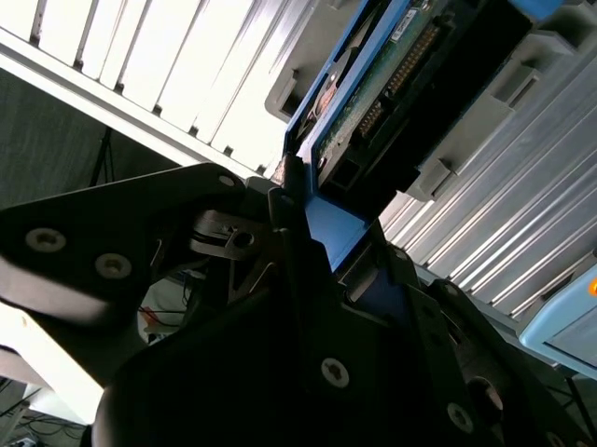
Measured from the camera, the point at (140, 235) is 0.080 m away.
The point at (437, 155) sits 0.377 m from the camera.
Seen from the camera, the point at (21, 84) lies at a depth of 1.082 m.
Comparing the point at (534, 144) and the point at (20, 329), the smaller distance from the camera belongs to the point at (20, 329).
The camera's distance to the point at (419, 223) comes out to 0.428 m.
